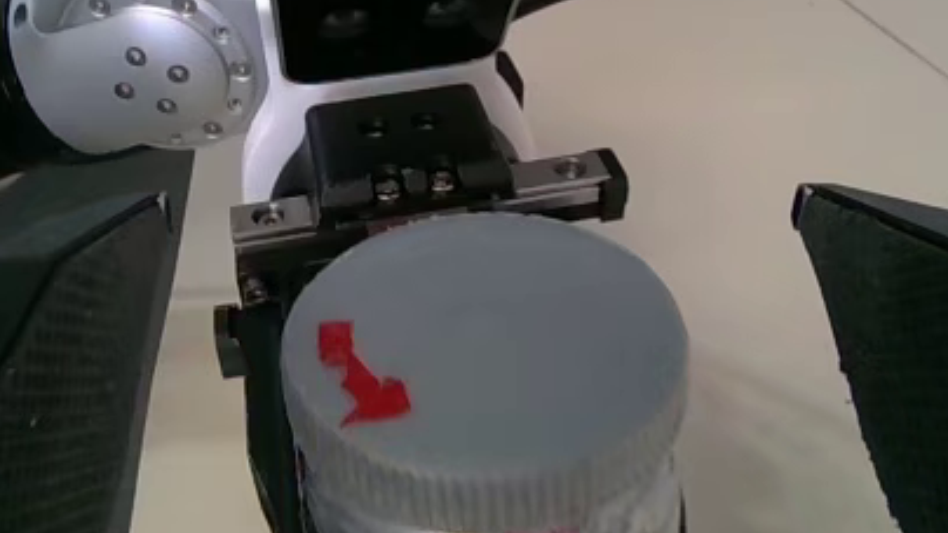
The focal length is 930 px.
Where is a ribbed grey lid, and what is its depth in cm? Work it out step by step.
Location: (531, 336)
Edges: (282, 373), (684, 373)
Apparent size = 684 - 282 = 402 px
Real size ≈ 3.9 cm
Distance from the camera = focal length · real size / apparent size = 930 · 3.9 / 402 = 9.0 cm
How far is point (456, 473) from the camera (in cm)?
7.8
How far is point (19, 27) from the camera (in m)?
0.247
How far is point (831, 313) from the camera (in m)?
0.094
